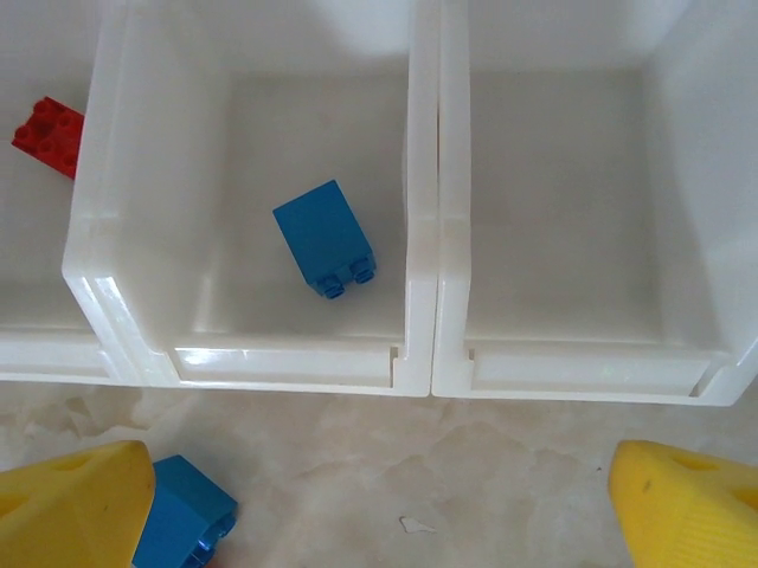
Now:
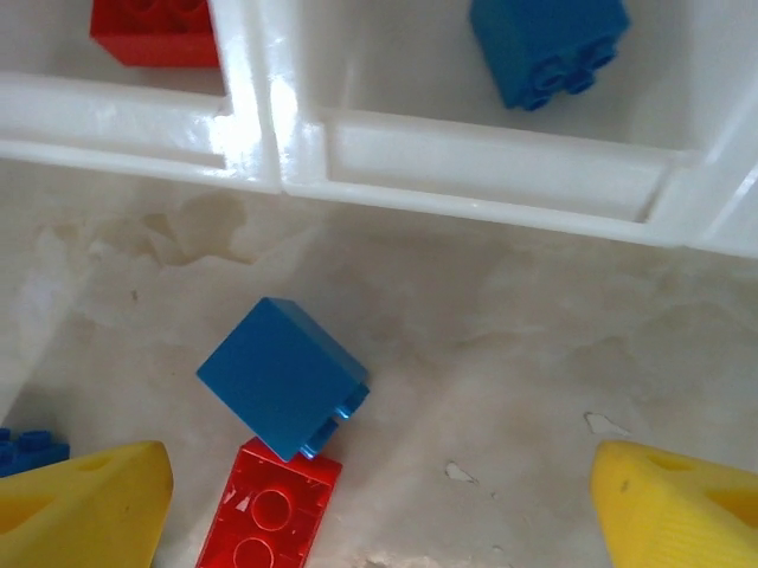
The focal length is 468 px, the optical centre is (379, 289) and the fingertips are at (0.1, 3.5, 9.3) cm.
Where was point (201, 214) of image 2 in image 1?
[109, 396]
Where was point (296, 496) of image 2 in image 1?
out of view
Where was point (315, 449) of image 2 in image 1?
out of view
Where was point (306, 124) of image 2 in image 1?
[153, 352]
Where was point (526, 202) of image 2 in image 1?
[313, 381]
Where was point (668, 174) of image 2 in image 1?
[393, 358]
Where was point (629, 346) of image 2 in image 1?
[426, 461]
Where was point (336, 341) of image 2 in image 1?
[214, 482]
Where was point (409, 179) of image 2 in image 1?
[233, 375]
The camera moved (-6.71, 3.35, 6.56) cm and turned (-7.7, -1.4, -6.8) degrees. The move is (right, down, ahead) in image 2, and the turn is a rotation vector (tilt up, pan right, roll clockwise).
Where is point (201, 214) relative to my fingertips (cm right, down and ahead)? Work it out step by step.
In image 1: (109, 396)
Lens distortion: small
Corrected for the turn = (109, 396) rotated by (7.7, 1.4, 6.8) degrees = (122, 300)
Shift in y = 300 − 214 = 86 px
Pixels from centre = 300 − 289 = 11 px
Depth = (focal length × move down − pixels from centre × move ahead) / shift = (468 × 3.35 − 11 × 6.56) / 86 = (1567.8 − 72.16) / 86 = 1495.64 / 86 = 17.4 cm
Right of the camera = (x − centre x) × depth / focal length = (201 − 379) × 17.4 / 468 = -6.6 cm
Down from the camera = (y − centre y) × depth / focal length = (214 − 289) × 17.4 / 468 = -2.8 cm
From the fingertips = (right, down, depth) − fingertips = (-6.6, -2.8, 17.4) − (0.1, 3.5, 9.3) = (-6.7, -6.3, 8.1) cm
Would the fingertips close on that exact spot? no
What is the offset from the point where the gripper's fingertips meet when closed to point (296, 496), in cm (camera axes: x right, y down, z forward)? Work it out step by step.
In image 1: out of view, so can't triangulate
Depth by eye ≈ 14.4 cm
Right of the camera = (x − centre x) × depth / focal length = (296 − 379) × 14.4 / 468 = -2.6 cm
Down from the camera = (y − centre y) × depth / focal length = (496 − 289) × 14.4 / 468 = 6.4 cm
From the fingertips = (right, down, depth) − fingertips = (-2.6, 6.4, 14.4) − (0.1, 3.5, 9.3) = (-2.7, 2.9, 5.1) cm
Would the fingertips close on that exact spot? no
